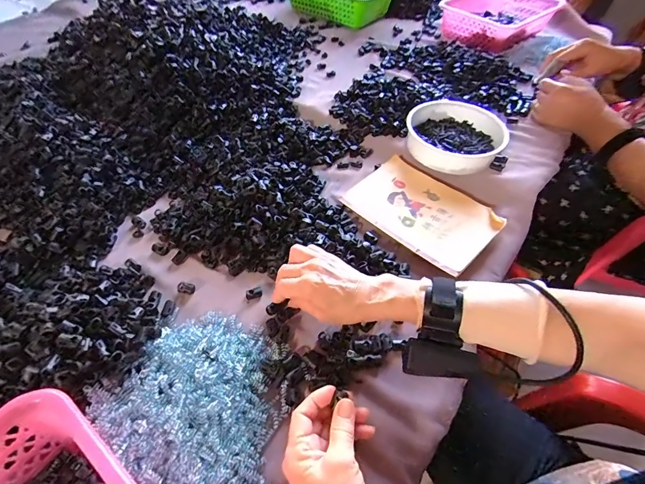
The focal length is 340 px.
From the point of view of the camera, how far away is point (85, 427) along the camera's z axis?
0.272 meters

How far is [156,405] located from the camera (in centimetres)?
32.9

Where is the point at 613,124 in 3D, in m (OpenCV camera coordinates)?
(0.502, -0.202, 0.587)

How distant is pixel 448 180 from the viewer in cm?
56.4

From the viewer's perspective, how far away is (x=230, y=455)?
311 millimetres

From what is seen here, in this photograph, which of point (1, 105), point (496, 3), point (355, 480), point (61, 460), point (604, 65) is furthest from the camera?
point (496, 3)

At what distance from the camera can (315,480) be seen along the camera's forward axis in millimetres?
268

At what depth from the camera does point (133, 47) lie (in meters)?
0.619

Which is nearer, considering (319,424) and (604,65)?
(319,424)

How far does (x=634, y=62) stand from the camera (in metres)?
0.702

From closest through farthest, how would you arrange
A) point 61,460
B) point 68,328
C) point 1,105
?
point 61,460 → point 68,328 → point 1,105

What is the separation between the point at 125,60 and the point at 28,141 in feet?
0.716

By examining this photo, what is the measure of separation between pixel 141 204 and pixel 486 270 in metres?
0.515

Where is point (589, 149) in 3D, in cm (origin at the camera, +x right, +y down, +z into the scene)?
(50.0, -17.4, 63.8)

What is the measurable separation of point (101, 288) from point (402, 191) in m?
0.433

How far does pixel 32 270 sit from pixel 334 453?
0.436 m

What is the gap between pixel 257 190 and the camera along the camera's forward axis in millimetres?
480

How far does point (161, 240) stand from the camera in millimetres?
474

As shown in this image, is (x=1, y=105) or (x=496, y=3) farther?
(x=496, y=3)

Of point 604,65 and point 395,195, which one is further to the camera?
point 604,65

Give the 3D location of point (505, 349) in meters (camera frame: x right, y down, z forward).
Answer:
(0.176, 0.103, 0.328)

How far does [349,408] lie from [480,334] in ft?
0.473

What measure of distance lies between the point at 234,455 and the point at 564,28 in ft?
4.539
